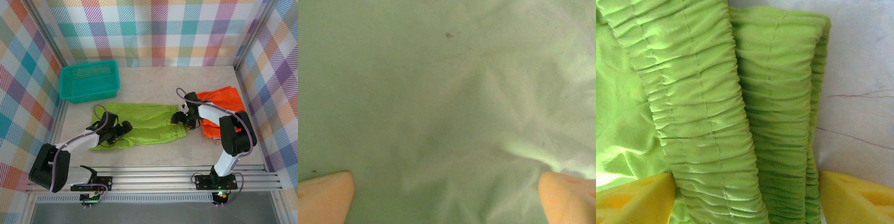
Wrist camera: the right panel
Measured from the fingertips, the gathered elastic waistband at column 708, row 103 is 4.8 cm away.
